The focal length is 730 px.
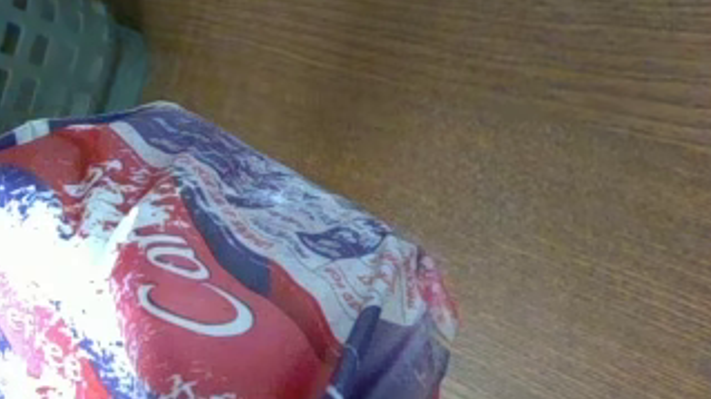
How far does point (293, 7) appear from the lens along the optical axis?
1.556 ft

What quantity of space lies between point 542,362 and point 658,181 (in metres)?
0.086

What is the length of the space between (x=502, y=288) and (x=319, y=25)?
20.8 centimetres

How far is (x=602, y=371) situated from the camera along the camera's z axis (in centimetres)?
30.2

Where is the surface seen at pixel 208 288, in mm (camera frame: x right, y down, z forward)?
(-18, 11, 87)

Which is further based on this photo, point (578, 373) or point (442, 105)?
point (442, 105)

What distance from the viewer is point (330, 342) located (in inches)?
3.30

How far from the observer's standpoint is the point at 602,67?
12.95 inches

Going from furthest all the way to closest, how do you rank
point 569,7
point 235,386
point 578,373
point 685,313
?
point 569,7 → point 578,373 → point 685,313 → point 235,386

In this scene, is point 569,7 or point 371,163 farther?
point 371,163

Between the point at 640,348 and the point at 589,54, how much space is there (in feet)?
0.415

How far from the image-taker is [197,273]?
0.089m

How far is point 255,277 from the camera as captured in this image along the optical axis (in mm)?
89

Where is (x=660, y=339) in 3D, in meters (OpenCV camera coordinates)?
(0.113, 0.053, 0.291)

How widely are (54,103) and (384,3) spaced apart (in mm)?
264

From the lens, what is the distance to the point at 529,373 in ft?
1.055

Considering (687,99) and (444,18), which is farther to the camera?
(444,18)

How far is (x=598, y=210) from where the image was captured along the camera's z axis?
12.49 inches

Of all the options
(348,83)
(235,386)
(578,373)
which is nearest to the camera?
(235,386)

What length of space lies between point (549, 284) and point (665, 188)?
0.060 meters

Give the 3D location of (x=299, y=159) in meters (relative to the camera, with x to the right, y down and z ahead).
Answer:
(-0.035, -0.024, 0.440)

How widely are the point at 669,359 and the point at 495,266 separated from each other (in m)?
0.081

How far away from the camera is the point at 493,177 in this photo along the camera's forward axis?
0.353 m
